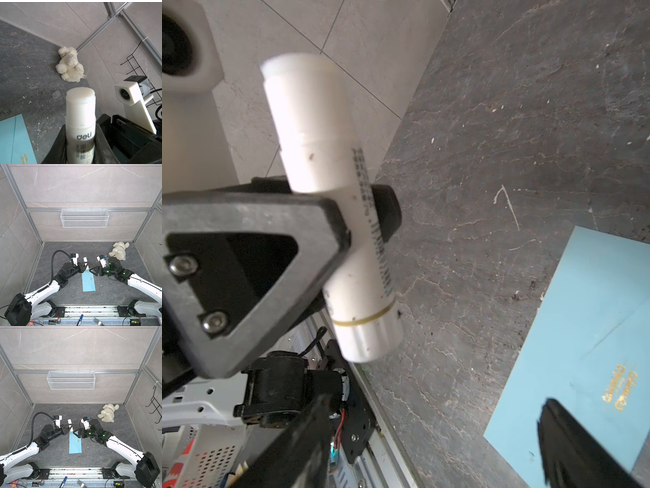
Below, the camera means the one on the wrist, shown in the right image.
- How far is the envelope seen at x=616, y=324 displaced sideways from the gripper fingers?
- 6.0 in to the right.
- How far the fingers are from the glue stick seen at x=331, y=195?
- Roughly 2.9 in.
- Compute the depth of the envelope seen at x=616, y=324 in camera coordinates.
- Roughly 9.2 in.
